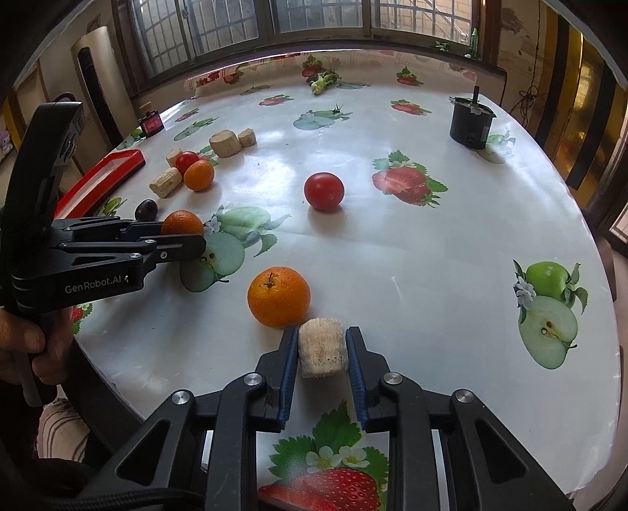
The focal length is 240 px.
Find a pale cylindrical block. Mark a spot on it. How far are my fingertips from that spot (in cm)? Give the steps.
Where the fingertips would meet: at (322, 337), depth ≈ 12.9 cm
Pale cylindrical block: at (323, 347), depth ≈ 10.8 cm
Forward = object depth − fingertip depth = 10.8 − 12.9 = -2.1 cm
Right of the fingertips ≈ 0.0 cm
Down from the fingertips ≈ -0.1 cm
Distance = √(forward² + right² + down²) = √((-2.1)² + 0.0² + (-0.1)²) = 2.1 cm
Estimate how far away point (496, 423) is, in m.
0.047
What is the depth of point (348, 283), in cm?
15.5
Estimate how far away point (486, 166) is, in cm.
22.8
